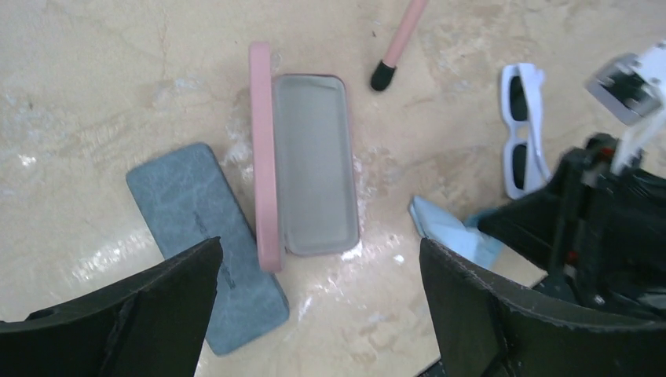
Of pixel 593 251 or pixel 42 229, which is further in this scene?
pixel 42 229

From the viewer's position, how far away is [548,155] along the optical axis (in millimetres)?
380

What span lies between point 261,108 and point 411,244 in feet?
0.65

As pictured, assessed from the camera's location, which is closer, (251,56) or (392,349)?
(251,56)

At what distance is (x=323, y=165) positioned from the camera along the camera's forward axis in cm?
31.8

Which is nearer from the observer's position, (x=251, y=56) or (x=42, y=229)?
(x=251, y=56)

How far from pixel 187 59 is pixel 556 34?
408 mm

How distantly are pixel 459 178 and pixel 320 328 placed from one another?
0.668ft

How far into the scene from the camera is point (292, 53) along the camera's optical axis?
31.7 centimetres

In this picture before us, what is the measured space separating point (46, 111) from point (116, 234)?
11.2 centimetres

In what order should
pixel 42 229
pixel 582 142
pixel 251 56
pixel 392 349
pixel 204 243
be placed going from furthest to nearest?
1. pixel 582 142
2. pixel 392 349
3. pixel 42 229
4. pixel 251 56
5. pixel 204 243

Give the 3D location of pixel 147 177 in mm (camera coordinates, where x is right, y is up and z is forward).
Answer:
(-143, 11, 250)

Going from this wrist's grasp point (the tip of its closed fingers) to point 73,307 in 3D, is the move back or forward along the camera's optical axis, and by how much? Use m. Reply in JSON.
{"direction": "back", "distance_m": 0.071}

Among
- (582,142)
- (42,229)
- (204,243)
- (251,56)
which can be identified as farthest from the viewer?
(582,142)

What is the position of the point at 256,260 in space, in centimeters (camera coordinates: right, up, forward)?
(-6.5, -5.4, 26.6)

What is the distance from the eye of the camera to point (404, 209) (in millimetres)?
335

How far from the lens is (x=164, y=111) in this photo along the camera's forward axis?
28.8cm

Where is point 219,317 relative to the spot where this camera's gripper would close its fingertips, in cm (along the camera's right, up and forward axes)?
(-8.3, -7.2, 10.9)

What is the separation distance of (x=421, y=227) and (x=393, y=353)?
12.5 centimetres

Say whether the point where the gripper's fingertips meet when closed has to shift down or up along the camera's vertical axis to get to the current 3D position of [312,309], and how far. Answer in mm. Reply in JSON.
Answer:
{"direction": "down", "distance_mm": 84}

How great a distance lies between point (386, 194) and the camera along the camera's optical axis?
0.33 m

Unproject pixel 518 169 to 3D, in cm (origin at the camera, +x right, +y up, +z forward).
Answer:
(19.4, 2.4, 36.0)

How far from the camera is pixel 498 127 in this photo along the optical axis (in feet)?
1.20

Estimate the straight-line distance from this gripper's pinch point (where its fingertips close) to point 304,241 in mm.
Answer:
162

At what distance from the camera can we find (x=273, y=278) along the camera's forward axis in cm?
27.0

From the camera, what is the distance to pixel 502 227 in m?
0.30
